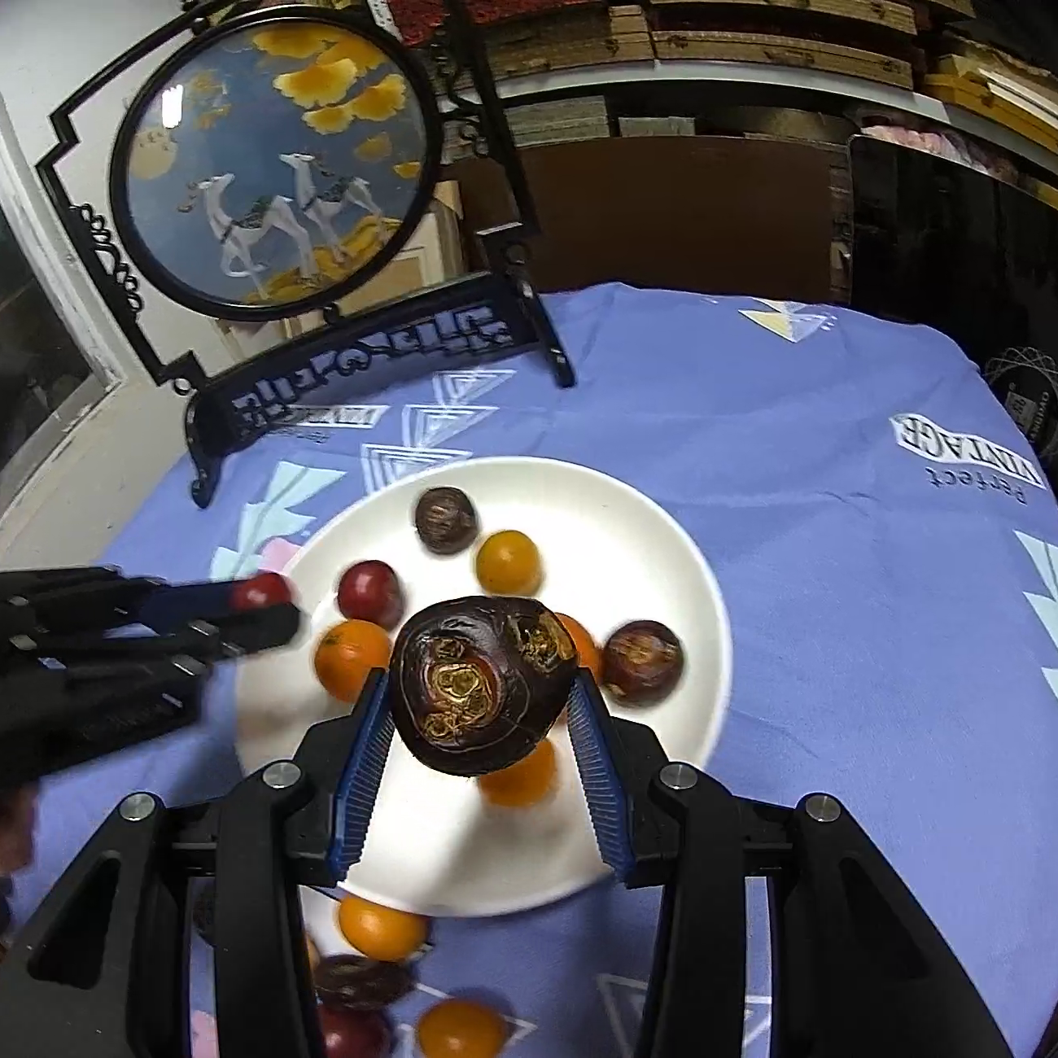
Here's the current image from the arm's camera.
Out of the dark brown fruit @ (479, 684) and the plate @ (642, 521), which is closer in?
The dark brown fruit.

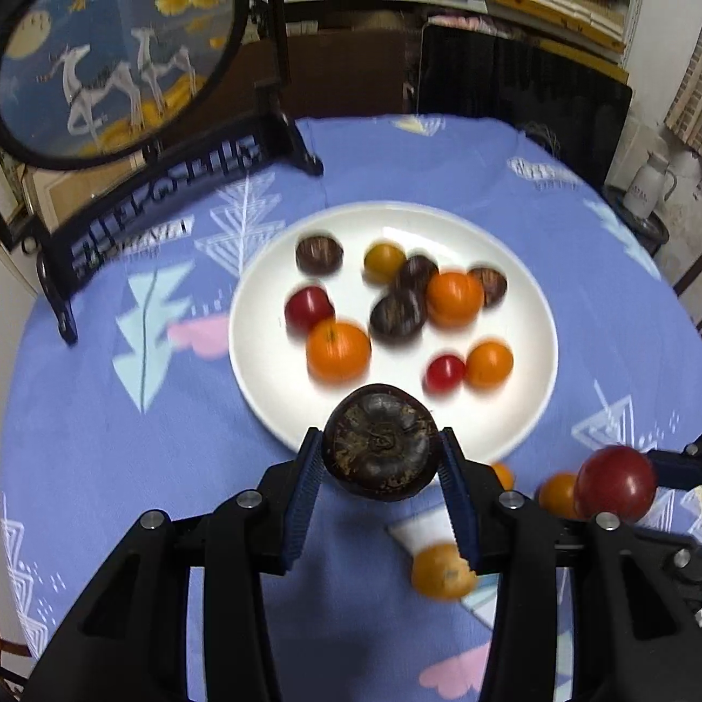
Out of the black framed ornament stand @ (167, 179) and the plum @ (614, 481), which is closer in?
The plum.

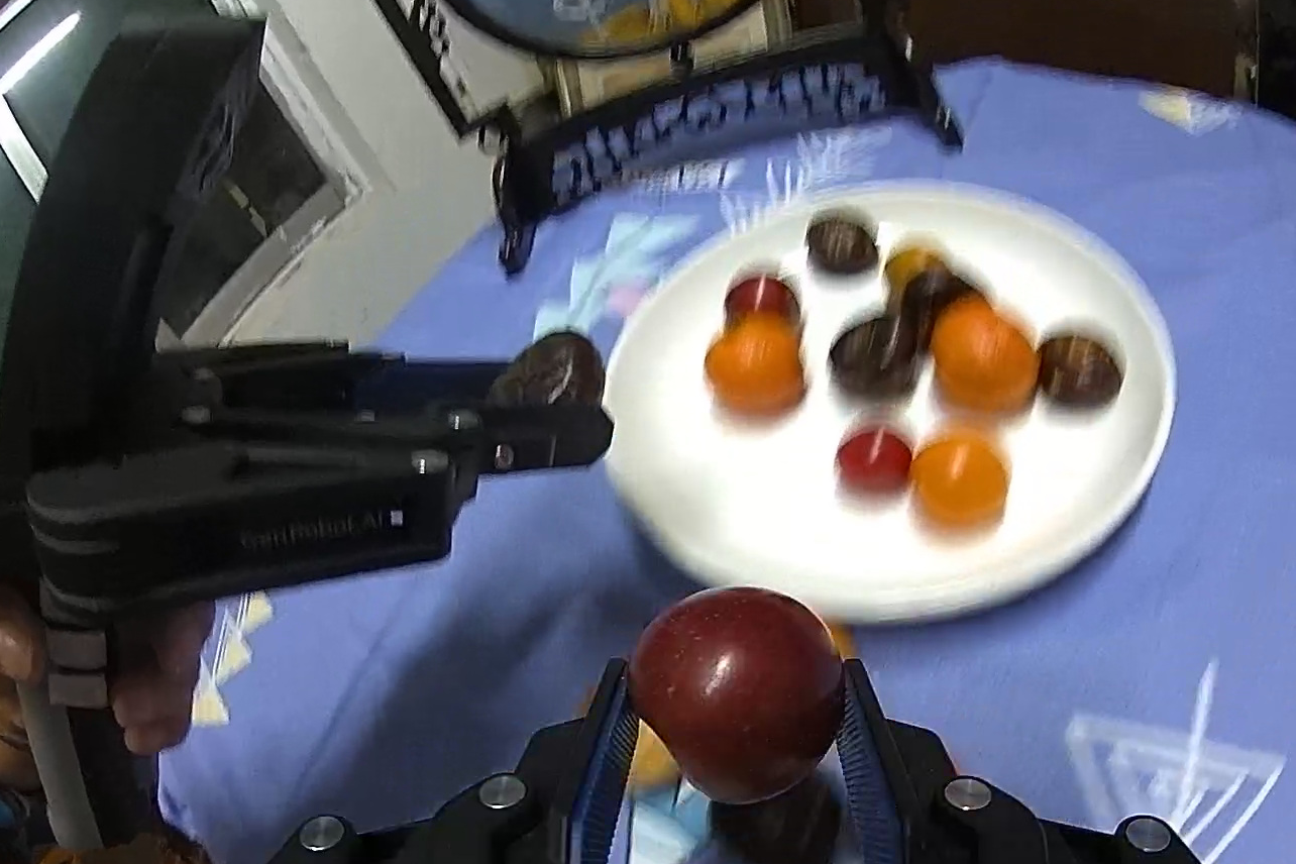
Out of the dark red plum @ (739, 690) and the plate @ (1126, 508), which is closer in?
The dark red plum.

